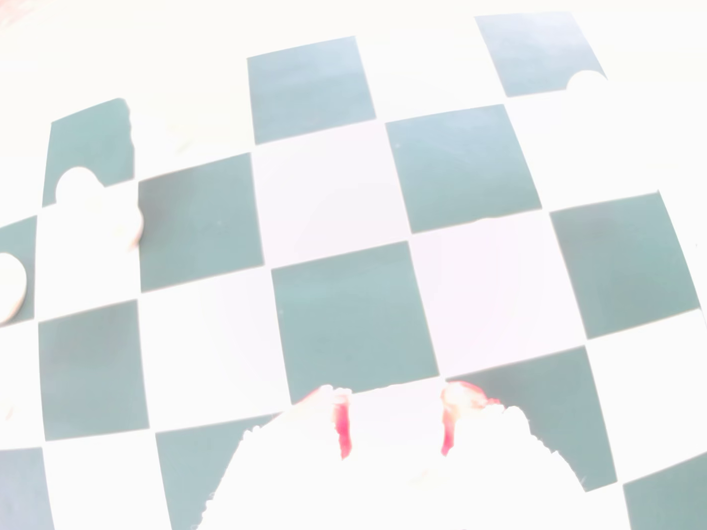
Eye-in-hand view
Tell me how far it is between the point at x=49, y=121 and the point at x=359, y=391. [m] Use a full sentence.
In the real scene, the point at x=49, y=121 and the point at x=359, y=391 are separated by 0.148 m, point to point.

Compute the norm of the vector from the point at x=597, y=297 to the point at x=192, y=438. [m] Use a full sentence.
The 3D distance between the point at x=597, y=297 and the point at x=192, y=438 comes to 0.111 m.

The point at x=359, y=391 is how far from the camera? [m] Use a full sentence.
Measured from the camera, the point at x=359, y=391 is 0.149 m away.

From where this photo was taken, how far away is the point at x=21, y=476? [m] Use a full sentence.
From the viewpoint of this photo, the point at x=21, y=476 is 0.146 m away.

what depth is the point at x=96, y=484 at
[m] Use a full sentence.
In camera coordinates, the point at x=96, y=484 has a depth of 0.144 m.

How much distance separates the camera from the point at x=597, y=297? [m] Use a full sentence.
The point at x=597, y=297 sits 0.151 m from the camera.

